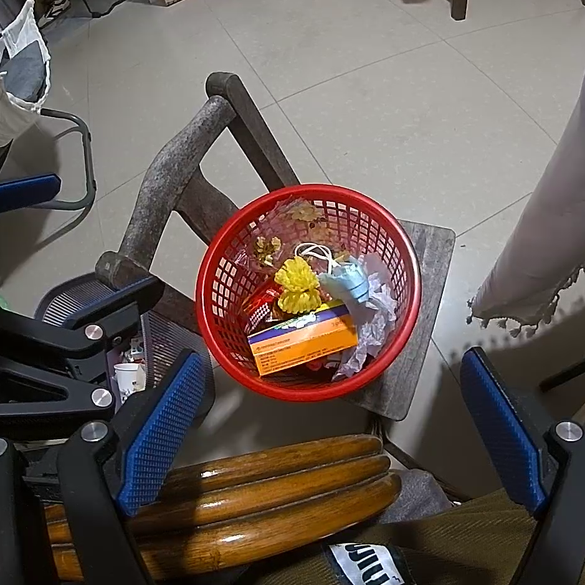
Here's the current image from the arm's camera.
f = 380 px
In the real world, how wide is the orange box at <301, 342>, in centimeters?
4.2 cm
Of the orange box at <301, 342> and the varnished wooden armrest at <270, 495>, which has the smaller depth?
the varnished wooden armrest
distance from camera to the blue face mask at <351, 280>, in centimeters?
31.8 cm
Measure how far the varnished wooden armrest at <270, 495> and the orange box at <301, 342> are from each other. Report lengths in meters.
0.221 m
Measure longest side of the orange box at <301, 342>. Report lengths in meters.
0.096 m
